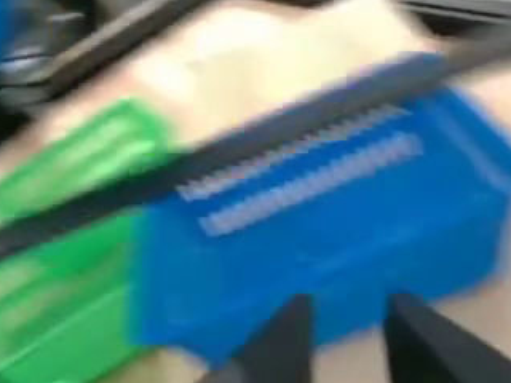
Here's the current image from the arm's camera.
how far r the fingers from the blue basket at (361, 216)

around 0.156 metres

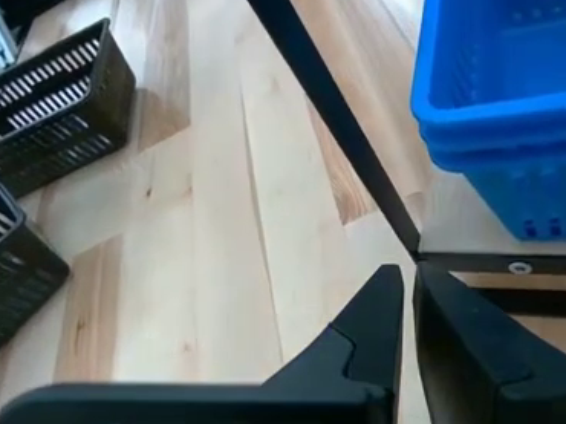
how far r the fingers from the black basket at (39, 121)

around 0.346 metres

